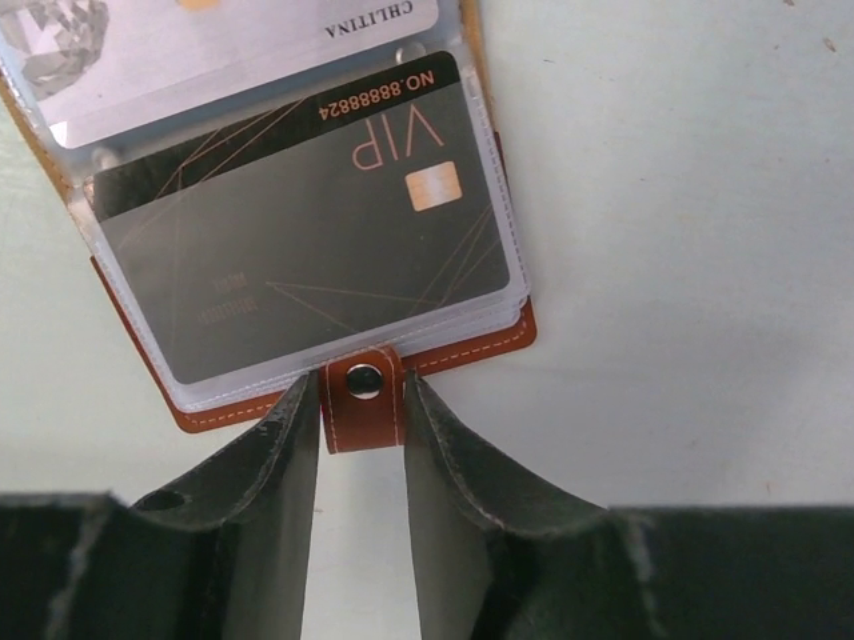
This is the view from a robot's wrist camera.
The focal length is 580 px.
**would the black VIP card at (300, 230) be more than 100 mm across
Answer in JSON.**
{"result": false}

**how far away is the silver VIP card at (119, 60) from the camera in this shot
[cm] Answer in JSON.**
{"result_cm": 12}

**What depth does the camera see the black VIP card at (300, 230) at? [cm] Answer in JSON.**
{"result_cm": 13}

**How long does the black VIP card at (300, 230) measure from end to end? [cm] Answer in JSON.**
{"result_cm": 9}

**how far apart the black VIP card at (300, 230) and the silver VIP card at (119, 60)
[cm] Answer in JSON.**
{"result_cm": 5}

